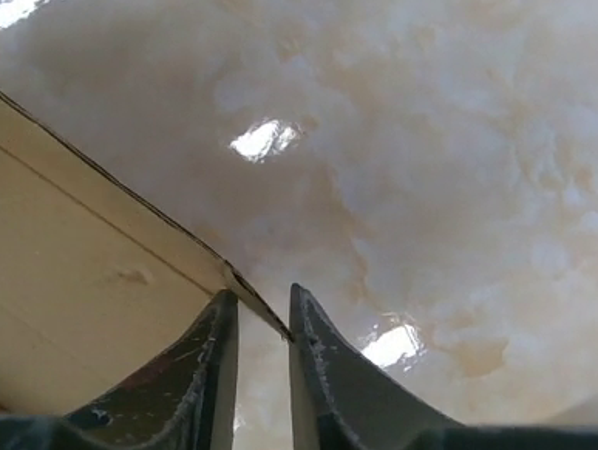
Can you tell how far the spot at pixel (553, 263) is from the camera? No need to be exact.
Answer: 22 cm
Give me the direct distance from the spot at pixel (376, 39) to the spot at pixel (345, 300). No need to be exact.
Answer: 10 cm
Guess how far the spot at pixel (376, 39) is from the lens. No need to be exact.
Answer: 22 cm
